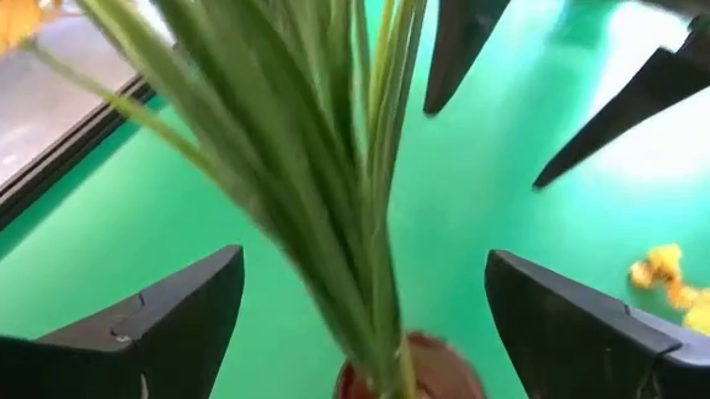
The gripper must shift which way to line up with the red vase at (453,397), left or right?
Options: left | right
right
